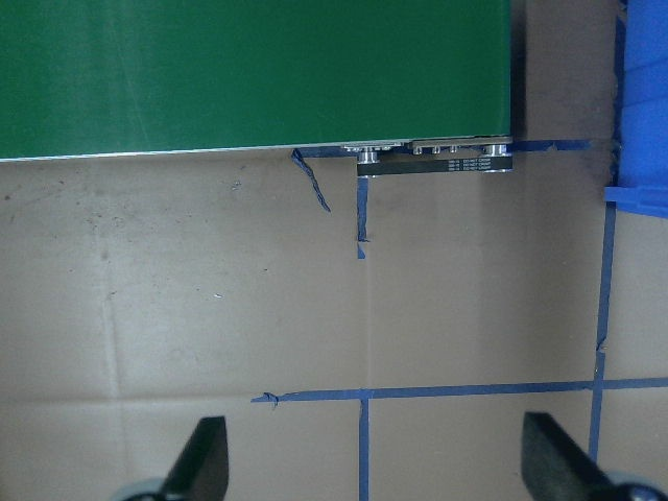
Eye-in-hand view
- By how much should the gripper move forward to bring its tips level with the blue bin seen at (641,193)? I need it in m.
- Approx. 0.257 meters.
- Which way is the blue bin from the fingertips, left or right, and how far? I need it in m.
- 0.243 meters to the right, more or less.
- Homework: in the wrist camera image, how far above or below the gripper axis is the blue bin? I need it in m.
- Looks like 0.078 meters up.
